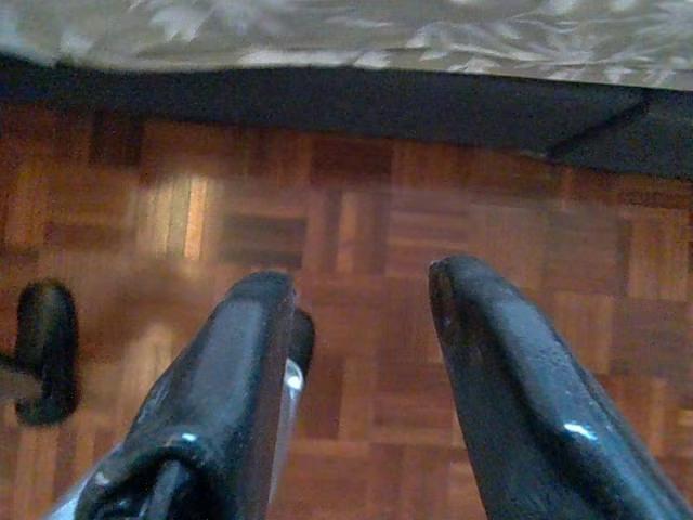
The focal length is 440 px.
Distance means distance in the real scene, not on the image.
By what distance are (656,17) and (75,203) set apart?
29.22 inches

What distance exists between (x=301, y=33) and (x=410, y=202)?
35.5cm

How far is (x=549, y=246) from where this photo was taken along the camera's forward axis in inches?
27.51

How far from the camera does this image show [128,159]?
660 mm

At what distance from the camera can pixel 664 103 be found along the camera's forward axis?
0.458 metres

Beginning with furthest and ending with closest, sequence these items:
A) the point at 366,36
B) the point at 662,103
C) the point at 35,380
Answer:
the point at 35,380
the point at 662,103
the point at 366,36

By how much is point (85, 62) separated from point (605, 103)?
55.6 centimetres

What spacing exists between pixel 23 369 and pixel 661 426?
1000 millimetres

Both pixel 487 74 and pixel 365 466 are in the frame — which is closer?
pixel 487 74

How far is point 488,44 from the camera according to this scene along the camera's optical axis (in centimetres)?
39.3

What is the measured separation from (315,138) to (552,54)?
0.364 m

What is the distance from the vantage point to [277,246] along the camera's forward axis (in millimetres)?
676

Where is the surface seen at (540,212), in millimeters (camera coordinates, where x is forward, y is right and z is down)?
(696, 319, -71)

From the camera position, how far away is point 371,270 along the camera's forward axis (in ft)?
2.246

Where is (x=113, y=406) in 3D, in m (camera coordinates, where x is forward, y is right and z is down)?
(0.666, -0.355, 0.231)

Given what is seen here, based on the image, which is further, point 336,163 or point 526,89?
point 336,163

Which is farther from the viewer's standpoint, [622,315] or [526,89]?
[622,315]

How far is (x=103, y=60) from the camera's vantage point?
0.417 m

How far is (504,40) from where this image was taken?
0.384 m

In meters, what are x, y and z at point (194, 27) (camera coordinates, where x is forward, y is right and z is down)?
(0.365, -0.126, -0.194)

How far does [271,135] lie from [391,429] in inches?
19.68

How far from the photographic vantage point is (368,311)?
685mm

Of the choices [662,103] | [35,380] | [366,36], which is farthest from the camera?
[35,380]
